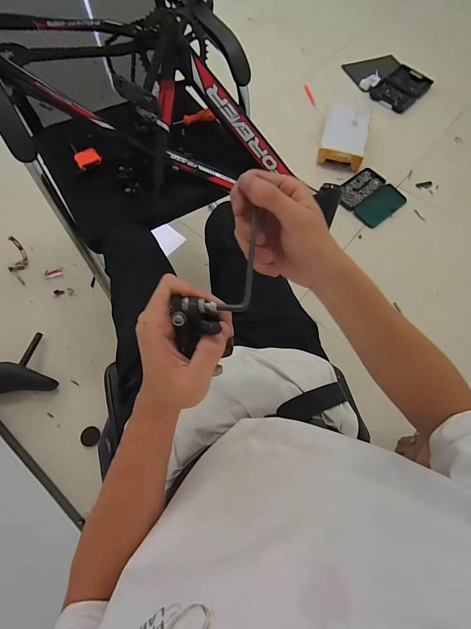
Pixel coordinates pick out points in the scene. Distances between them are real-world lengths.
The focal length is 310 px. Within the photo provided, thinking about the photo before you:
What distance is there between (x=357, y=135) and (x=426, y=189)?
0.388 m

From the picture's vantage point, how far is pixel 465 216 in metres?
1.303

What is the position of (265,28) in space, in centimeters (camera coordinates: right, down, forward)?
(17.9, -170.6, 186.2)

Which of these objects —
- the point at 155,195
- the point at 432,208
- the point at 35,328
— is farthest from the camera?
the point at 432,208

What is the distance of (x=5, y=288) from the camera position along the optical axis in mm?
1114

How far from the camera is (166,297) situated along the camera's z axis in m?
0.248

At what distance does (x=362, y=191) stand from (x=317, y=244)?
1270 mm

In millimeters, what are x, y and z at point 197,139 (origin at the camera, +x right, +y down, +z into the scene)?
(-104, -474, 846)

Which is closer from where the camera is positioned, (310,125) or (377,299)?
(377,299)

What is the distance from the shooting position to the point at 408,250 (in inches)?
49.33

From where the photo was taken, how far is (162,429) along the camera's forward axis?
28.7 centimetres

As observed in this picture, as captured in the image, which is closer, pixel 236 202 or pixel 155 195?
pixel 236 202

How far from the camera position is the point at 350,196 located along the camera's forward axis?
4.388ft

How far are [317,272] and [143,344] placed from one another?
0.169 meters

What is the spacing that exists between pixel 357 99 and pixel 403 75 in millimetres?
285

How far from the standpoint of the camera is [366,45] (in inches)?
70.67

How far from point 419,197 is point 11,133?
56.58 inches

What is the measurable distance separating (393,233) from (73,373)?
1.316 meters

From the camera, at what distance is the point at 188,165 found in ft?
2.427

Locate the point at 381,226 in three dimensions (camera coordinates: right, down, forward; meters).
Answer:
(0.604, -0.366, 1.294)

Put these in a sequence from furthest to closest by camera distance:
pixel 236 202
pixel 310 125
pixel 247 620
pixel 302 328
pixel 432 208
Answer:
pixel 310 125 → pixel 432 208 → pixel 302 328 → pixel 236 202 → pixel 247 620

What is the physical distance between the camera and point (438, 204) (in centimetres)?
132.7

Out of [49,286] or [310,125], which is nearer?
[49,286]
